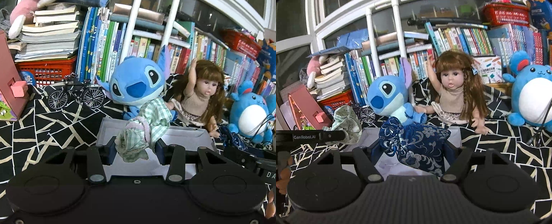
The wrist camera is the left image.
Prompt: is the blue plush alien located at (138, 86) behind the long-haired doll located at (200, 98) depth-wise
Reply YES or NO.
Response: NO

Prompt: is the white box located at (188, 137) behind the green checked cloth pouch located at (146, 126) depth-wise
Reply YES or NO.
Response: YES

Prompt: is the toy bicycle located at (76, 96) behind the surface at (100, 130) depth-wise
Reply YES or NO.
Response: YES

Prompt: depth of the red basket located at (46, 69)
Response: approximately 32.5 centimetres

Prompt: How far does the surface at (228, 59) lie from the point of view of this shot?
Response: approximately 47.6 centimetres

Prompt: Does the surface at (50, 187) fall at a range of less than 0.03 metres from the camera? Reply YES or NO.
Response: NO

